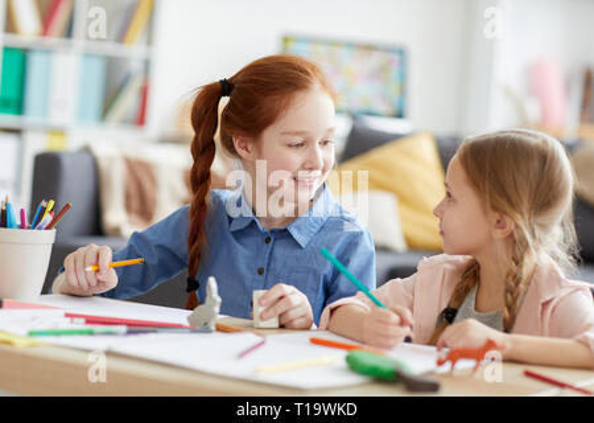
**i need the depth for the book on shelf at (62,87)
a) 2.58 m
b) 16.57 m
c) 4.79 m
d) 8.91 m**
c) 4.79 m

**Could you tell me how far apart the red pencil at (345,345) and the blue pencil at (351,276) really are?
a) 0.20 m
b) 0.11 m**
b) 0.11 m

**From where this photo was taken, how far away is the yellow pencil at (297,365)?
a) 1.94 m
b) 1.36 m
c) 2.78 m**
b) 1.36 m

